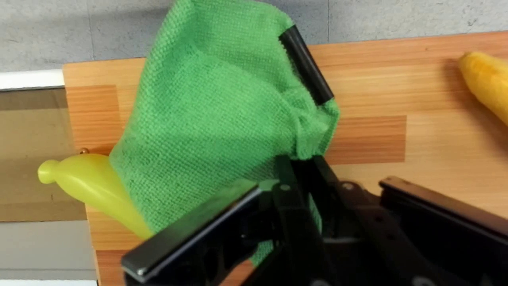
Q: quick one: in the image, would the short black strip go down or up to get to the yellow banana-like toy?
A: Down
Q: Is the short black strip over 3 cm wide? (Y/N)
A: N
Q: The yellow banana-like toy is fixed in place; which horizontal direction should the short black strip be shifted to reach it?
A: Left
